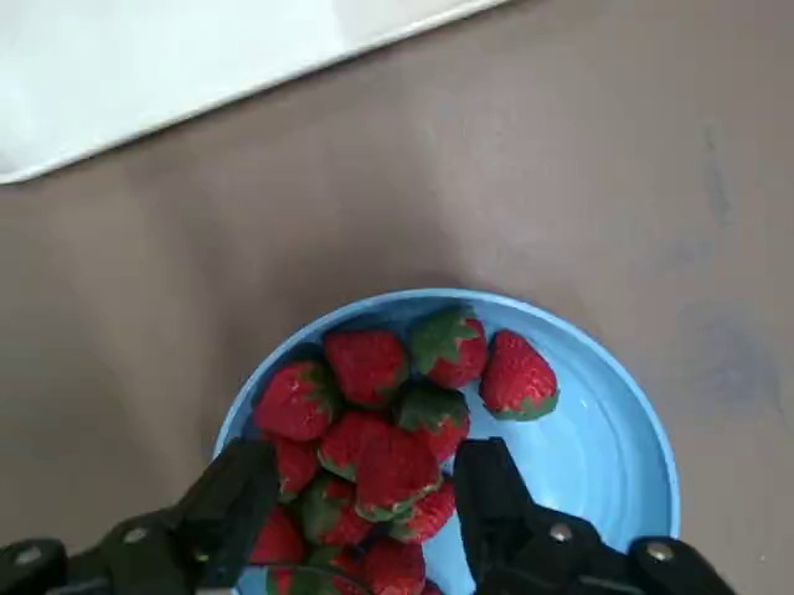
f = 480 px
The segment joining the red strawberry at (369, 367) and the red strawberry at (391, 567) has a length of 0.09 m.
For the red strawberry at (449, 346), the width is 0.03 m.
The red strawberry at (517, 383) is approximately 0.03 m in width.
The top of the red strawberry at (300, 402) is 0.03 m above the table.
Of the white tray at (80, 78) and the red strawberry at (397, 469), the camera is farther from the white tray.
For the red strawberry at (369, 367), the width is 0.03 m.
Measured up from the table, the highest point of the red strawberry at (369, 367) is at 0.03 m.
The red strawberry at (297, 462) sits 0.20 m from the camera.
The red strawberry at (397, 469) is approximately 0.03 m in width.
